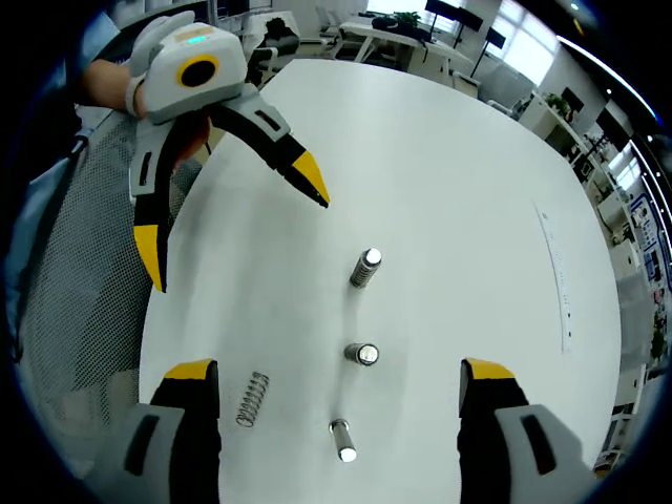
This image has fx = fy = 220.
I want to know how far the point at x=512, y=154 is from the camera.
About 36.6 cm.
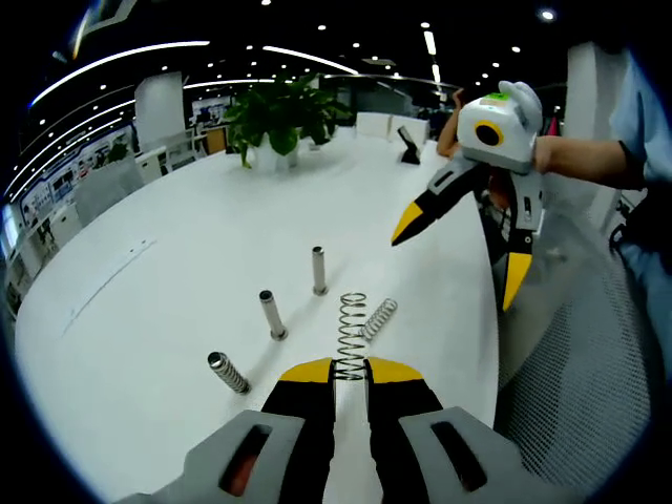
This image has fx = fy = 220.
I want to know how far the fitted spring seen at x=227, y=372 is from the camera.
About 13.0 cm.
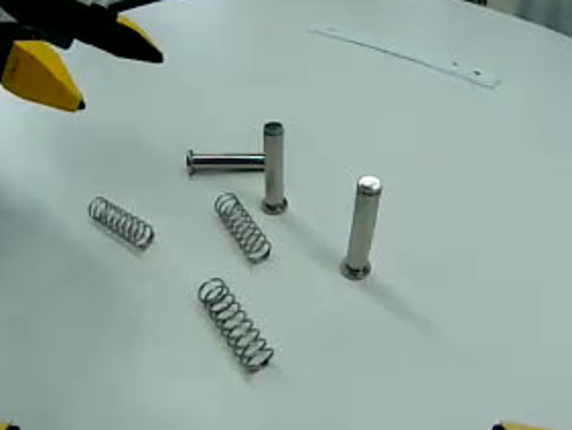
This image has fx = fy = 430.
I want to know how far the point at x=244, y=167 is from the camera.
About 31.5 cm.
